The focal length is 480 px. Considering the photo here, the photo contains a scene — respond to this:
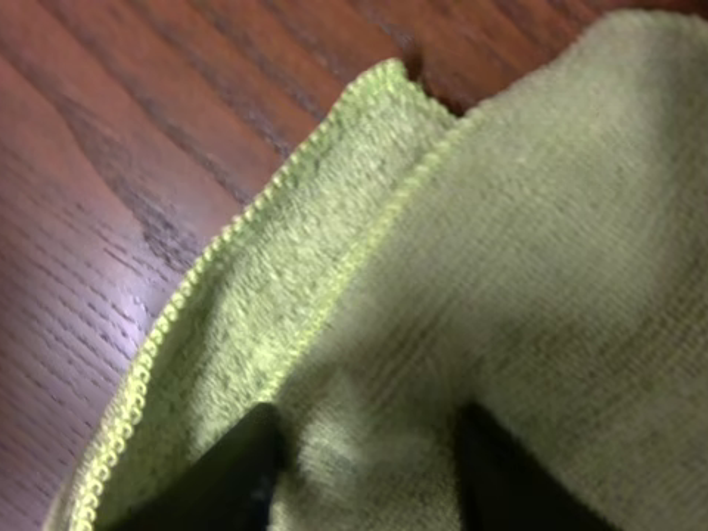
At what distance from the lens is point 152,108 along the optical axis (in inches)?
4.18

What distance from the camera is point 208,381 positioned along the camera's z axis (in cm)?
10.0

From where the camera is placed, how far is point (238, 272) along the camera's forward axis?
0.099 metres

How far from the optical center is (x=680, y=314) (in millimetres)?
85

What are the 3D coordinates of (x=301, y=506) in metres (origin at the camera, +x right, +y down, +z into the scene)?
(-0.011, 0.049, 0.097)

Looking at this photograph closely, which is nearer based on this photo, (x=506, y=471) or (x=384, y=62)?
(x=506, y=471)

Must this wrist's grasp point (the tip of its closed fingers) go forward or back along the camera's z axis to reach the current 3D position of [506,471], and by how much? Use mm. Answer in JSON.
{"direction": "back", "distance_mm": 29}

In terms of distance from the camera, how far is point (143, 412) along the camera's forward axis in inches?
3.89

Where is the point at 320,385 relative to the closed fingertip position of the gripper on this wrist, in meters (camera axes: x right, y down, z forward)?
(-0.008, -0.011, -0.002)

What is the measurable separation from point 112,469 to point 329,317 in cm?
5.5

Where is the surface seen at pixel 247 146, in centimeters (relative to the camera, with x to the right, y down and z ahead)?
(-2.3, -2.6, 10.5)

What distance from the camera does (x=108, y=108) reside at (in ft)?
0.353

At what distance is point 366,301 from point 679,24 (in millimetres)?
74

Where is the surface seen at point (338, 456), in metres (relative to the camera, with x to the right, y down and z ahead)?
(-0.003, 0.037, 0.094)

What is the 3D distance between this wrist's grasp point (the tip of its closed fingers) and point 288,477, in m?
0.017

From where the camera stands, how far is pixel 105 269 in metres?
0.114

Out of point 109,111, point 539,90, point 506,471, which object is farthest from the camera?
point 109,111

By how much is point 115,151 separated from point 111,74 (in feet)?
0.055

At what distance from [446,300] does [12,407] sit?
0.373 ft

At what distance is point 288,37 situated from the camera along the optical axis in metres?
0.100

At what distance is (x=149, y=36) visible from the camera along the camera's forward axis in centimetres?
10.4

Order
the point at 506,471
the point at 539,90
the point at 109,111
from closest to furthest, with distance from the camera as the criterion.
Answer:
the point at 506,471 → the point at 539,90 → the point at 109,111

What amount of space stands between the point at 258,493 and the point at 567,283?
2.56 inches

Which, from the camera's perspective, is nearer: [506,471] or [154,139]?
[506,471]

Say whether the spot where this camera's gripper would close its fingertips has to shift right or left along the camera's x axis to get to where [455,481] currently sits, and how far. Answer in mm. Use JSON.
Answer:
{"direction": "right", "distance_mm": 19}

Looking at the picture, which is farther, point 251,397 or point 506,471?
point 251,397
